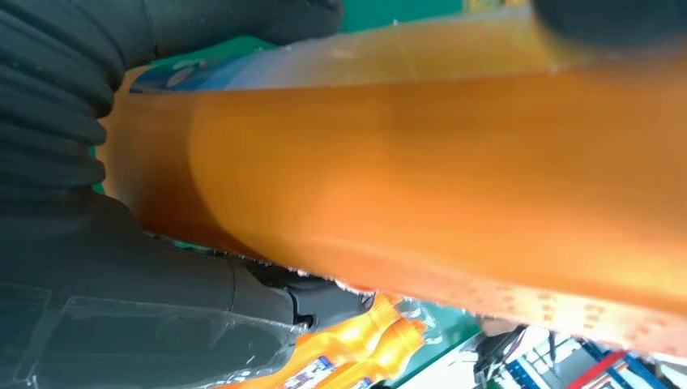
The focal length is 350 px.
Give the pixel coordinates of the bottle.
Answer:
(445, 162)

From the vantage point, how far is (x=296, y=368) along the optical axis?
1.120ft

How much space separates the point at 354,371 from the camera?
0.41m

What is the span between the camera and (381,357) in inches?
16.78

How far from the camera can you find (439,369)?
0.73 meters

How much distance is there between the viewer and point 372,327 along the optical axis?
359 millimetres

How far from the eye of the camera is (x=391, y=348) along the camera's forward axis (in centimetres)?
43.1

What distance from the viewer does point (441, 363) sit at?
0.73 m
